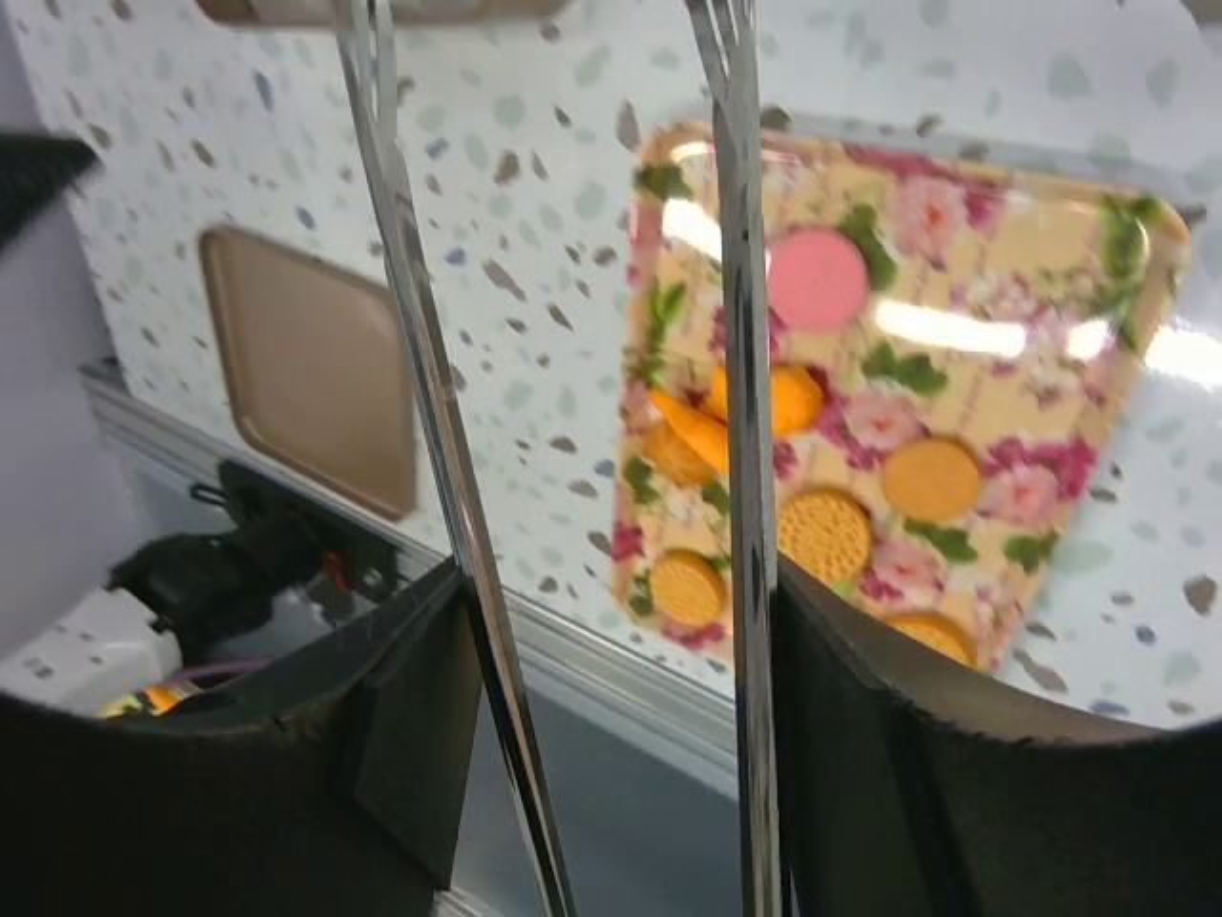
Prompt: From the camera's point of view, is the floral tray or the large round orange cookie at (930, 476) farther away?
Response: The large round orange cookie.

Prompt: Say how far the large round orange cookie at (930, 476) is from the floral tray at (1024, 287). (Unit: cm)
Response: 9.0cm.

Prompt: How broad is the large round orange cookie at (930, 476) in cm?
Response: 4.1cm.

